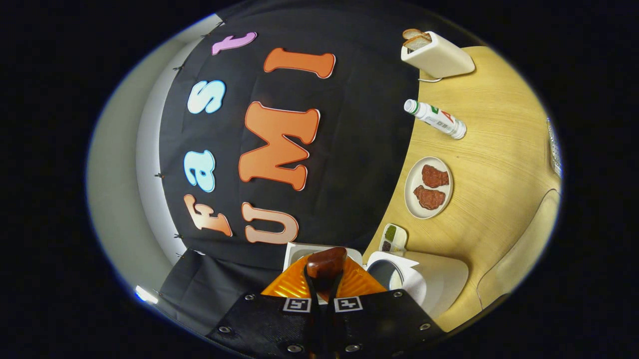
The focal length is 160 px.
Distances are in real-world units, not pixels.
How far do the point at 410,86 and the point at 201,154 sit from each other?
1.04 metres

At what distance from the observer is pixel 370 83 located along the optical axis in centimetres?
51.3

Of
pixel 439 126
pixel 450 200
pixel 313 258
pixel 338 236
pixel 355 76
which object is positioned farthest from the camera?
pixel 338 236

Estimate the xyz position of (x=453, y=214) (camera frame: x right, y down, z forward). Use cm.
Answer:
(34.6, 9.6, 30.7)

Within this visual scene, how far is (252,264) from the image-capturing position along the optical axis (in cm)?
85.6

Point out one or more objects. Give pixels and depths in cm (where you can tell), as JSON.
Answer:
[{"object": "small divided dish", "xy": [393, 238], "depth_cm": 55.4}, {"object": "cream toaster", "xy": [438, 57]}, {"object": "plate", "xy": [428, 188], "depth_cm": 41.9}, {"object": "white bottle", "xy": [435, 118], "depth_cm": 26.7}, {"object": "rice cooker", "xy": [399, 276]}]

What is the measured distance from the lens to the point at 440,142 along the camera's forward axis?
0.39 meters

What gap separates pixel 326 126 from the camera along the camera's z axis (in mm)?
585

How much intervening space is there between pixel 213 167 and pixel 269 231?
1.531 ft

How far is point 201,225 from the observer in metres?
0.75

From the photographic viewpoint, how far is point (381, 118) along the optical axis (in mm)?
575

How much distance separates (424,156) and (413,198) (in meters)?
0.17

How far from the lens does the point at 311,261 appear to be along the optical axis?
0.10 meters

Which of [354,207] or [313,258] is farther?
[354,207]

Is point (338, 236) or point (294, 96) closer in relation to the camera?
point (294, 96)

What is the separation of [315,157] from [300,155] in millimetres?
61

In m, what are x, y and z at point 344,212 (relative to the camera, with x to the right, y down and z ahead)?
(0.108, 0.161, 0.748)

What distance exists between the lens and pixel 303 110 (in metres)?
0.56
